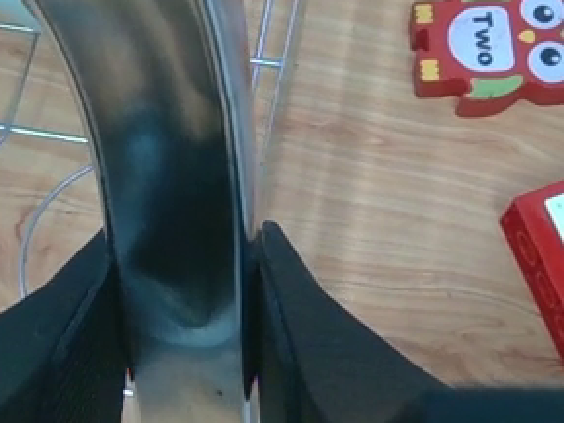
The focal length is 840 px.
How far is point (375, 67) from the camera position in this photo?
13.88 inches

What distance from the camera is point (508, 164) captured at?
13.31 inches

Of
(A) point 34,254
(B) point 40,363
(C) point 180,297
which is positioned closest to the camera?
(B) point 40,363

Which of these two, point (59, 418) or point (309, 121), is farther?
point (309, 121)

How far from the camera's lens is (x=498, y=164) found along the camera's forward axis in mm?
338

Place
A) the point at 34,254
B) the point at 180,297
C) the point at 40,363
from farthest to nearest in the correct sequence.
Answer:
the point at 34,254
the point at 180,297
the point at 40,363

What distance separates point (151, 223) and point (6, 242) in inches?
9.96

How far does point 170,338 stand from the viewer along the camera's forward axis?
0.124 m

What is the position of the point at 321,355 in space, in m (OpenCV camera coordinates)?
(0.004, 0.015, 0.089)

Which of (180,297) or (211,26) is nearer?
(211,26)

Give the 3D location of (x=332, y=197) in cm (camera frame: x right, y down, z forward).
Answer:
(2.0, -0.6, 33.8)

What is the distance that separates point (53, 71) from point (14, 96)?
0.020m

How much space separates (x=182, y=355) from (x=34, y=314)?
0.108 feet

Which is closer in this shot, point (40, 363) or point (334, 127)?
point (40, 363)

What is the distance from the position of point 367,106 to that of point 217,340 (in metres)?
0.236

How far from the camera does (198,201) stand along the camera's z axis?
104 mm

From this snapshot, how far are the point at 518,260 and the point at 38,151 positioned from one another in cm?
19.9

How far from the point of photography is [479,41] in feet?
1.097

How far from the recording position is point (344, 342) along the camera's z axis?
3.67 inches

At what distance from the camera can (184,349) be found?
0.126 metres

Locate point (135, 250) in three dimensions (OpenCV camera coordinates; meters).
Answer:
(-0.019, 0.005, 0.110)

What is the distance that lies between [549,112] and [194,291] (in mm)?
261

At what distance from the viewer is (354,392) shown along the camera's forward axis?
0.255 feet
